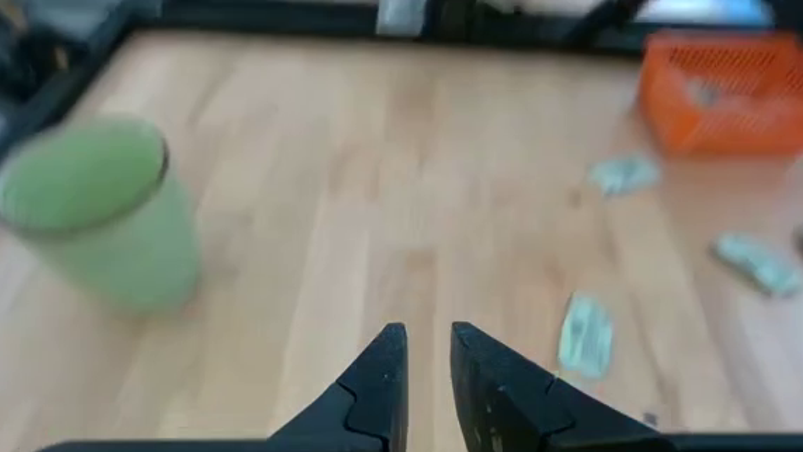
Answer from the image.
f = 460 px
> I need to center on the green mug. Shift left or right?
Left.
> Could you work out the full three-part move from my fingertips to the orange bin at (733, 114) (cm)?
27.7 cm right, 4.0 cm up, 29.2 cm forward.
> Report the distance the green mug lies ahead of the fingertips along the gripper's heading. I need it in cm.
17.4 cm.
